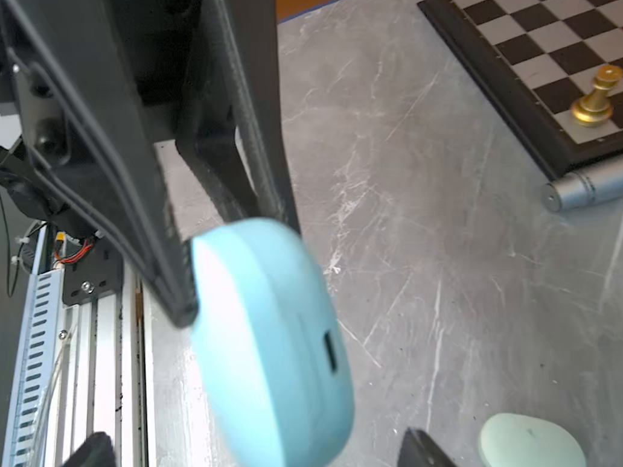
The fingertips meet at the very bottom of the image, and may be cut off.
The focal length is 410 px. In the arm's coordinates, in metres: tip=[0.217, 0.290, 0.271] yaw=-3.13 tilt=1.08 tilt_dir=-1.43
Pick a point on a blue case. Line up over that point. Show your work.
Blue case: pixel (267, 339)
Going straight down, the gripper lands at: (252, 450)
Offset right in the picture ≈ 0.011 m
Offset up in the picture ≈ 0.015 m
Picture right, in the arm's axes = (cos(yaw), sin(yaw)) = (cos(-3.13), sin(-3.13)) = (-1.000, -0.012)
Picture up, in the arm's axes = (-sin(yaw), cos(yaw)) = (0.012, -1.000)
Move = offset right × picture right + offset up × picture up = 0.011 × (-1.000, -0.012) + 0.015 × (0.012, -1.000) = (-0.011, -0.015) m
Goal = tip + move = (0.217, 0.290) + (-0.011, -0.015) = (0.206, 0.275) m
Length of the move = √((-0.011)² + (-0.015)²) = 0.019 m
Lined up before the move (within 0.02 m)? 0.019 < 0.02, so yes
